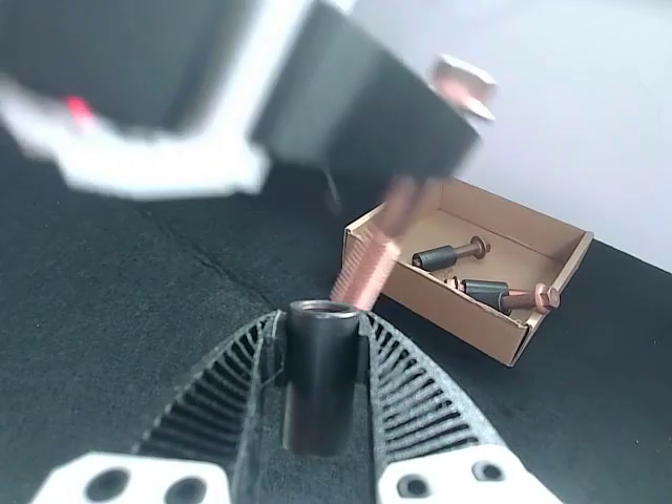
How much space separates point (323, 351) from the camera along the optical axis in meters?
0.119

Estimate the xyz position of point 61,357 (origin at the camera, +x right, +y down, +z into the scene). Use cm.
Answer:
(-17.0, 6.2, 28.2)

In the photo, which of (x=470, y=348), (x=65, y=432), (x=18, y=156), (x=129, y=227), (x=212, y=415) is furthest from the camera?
(x=18, y=156)

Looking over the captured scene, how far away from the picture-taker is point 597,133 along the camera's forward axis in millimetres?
427

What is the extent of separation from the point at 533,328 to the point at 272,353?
9.21 inches

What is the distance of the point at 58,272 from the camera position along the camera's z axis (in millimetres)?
337

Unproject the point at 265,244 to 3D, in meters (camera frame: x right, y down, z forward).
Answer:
(-0.069, -0.007, 0.393)

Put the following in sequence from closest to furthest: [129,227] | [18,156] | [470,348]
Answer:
[470,348] → [129,227] → [18,156]

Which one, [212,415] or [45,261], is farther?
[45,261]

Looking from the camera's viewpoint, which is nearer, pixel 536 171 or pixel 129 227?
pixel 129 227

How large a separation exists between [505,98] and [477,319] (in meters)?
0.257

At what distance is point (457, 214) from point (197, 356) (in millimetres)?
281

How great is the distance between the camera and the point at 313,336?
119mm

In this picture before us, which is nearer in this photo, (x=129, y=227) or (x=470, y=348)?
(x=470, y=348)

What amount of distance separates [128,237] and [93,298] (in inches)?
2.76

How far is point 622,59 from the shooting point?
39.3 centimetres

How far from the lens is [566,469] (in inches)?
10.40

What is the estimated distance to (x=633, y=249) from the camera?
1.461 ft

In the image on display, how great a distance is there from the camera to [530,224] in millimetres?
423

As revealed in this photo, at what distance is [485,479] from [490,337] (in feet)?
0.817

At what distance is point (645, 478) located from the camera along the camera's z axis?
265 millimetres

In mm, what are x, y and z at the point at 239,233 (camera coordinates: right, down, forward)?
(-92, -16, 401)

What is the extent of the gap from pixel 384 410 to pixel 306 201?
1.223 ft
